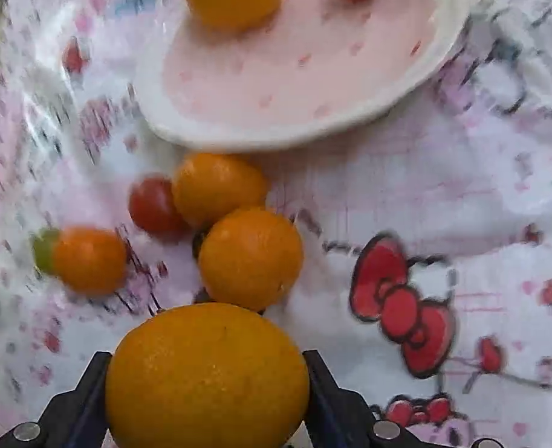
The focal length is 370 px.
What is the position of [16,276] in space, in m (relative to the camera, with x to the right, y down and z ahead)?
(-0.190, 0.036, 0.226)

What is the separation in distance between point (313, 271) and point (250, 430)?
0.277 feet

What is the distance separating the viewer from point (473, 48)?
15.2 cm

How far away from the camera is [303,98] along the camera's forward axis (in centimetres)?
18.6

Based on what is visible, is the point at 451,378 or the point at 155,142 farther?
the point at 155,142

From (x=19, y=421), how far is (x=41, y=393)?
0.040 m

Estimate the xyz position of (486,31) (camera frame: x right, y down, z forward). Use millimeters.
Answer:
(111, -99, 149)

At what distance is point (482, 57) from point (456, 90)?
0.027 meters

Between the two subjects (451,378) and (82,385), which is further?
(451,378)

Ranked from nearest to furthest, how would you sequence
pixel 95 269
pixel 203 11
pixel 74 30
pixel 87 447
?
pixel 87 447 < pixel 95 269 < pixel 203 11 < pixel 74 30

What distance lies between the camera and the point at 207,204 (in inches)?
6.32

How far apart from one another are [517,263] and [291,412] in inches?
3.92

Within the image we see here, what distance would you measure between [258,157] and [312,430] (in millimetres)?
132

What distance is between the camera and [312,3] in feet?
0.688

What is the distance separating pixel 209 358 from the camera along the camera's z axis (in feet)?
0.287

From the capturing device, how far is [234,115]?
0.648 ft

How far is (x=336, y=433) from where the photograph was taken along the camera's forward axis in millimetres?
77

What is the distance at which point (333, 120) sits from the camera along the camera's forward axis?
0.142 meters

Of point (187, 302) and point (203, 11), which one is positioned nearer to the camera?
point (187, 302)

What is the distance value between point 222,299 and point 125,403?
71mm

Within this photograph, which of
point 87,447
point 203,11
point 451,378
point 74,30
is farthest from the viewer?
point 74,30

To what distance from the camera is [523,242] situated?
121 mm

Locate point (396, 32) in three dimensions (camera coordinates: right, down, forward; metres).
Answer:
(0.068, -0.103, 0.175)
